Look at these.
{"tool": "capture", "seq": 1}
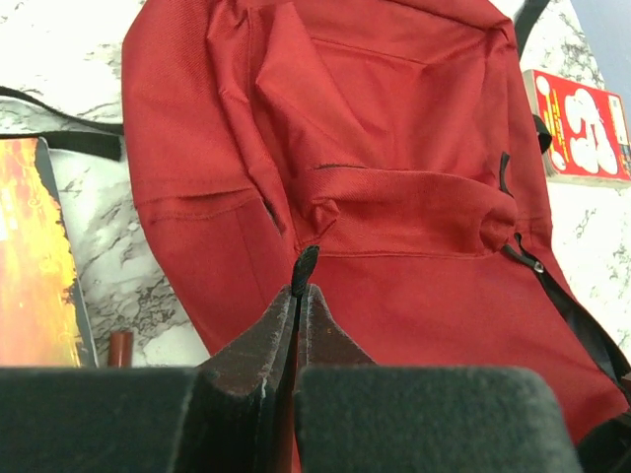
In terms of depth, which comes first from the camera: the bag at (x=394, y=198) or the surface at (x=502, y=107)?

the bag at (x=394, y=198)

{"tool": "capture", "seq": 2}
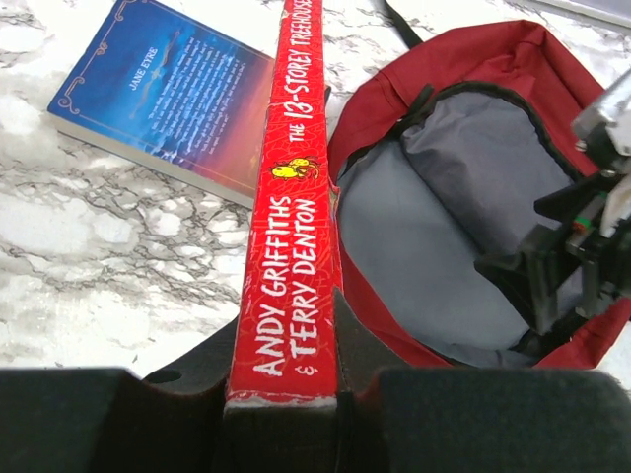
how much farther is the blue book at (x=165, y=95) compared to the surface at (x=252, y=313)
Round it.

0.30m

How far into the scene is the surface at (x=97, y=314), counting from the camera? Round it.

0.35m

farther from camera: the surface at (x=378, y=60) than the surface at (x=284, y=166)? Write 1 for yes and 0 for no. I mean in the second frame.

1

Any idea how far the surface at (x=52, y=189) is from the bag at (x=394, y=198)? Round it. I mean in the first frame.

0.21m

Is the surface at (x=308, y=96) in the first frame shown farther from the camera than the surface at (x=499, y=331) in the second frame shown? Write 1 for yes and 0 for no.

0

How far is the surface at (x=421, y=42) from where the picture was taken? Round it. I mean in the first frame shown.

0.37m

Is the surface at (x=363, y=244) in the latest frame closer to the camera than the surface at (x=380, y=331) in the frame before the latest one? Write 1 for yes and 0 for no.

0

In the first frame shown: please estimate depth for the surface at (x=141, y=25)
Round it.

0.25m

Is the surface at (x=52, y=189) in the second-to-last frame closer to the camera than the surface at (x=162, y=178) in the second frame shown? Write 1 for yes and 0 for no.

1

